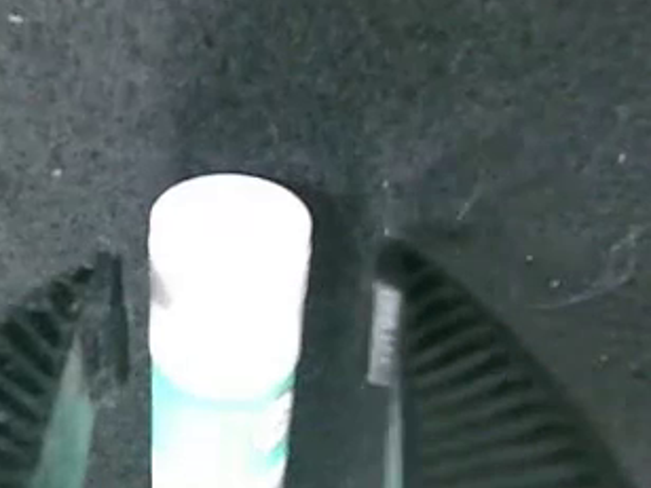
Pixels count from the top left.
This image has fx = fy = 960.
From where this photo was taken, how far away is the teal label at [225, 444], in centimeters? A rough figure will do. about 13 centimeters
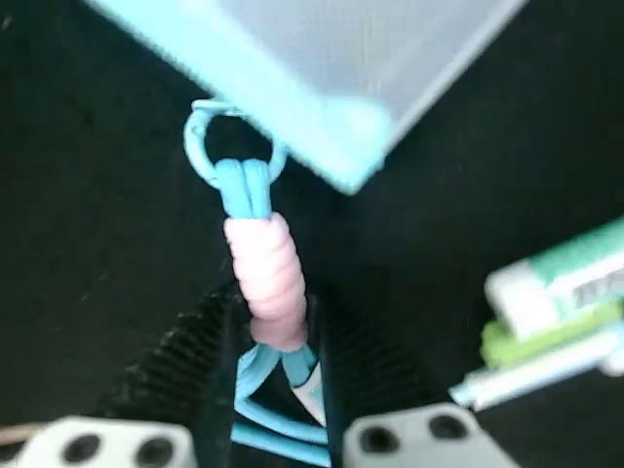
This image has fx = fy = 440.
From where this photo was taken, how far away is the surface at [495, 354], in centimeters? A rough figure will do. about 14 centimeters
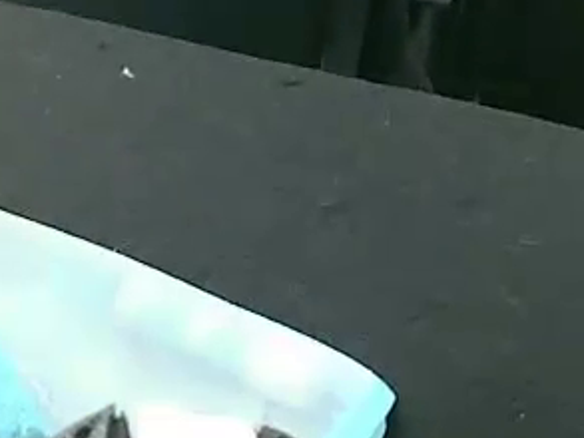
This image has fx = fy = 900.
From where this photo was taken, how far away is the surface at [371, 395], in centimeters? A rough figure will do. about 30 centimeters
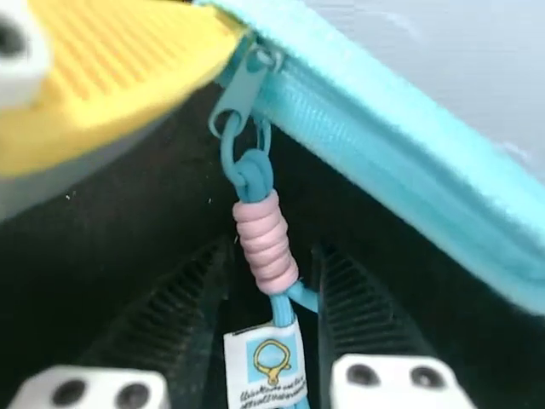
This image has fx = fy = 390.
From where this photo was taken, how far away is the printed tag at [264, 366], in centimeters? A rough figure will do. about 11 centimeters
